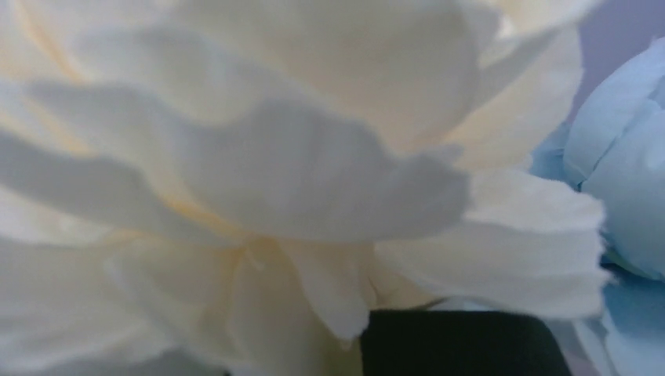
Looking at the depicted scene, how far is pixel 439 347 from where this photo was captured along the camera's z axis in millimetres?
31

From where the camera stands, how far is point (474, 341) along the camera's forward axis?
0.103ft

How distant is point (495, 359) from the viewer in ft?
0.10

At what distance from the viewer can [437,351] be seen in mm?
31

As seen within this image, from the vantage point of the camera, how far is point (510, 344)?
31mm

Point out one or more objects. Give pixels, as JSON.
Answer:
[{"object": "pale blue bloom", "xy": [628, 180]}]
